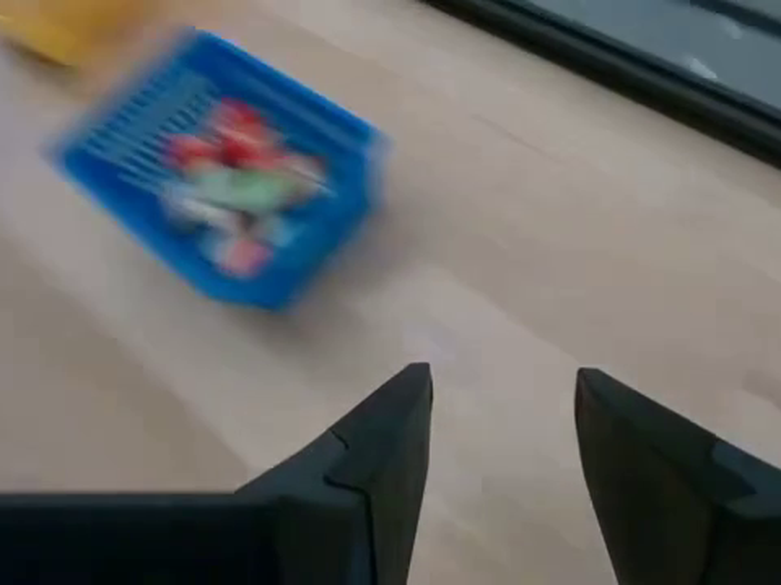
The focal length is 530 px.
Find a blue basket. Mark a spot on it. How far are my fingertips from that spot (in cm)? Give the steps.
Where the fingertips would meet: at (509, 384), depth ≈ 10.9 cm
Blue basket: at (109, 151), depth ≈ 30.0 cm
Forward = object depth - fingertip depth = 30.0 - 10.9 = 19.1 cm
Right of the fingertips ≈ -21.0 cm
Down from the fingertips ≈ -10.1 cm
Total distance = √(forward² + right² + down²) = √(19.1² + (-21.0)² + (-10.1)²) = 30.1 cm
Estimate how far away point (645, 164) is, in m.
0.297
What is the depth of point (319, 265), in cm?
29.4
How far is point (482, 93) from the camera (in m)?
0.330
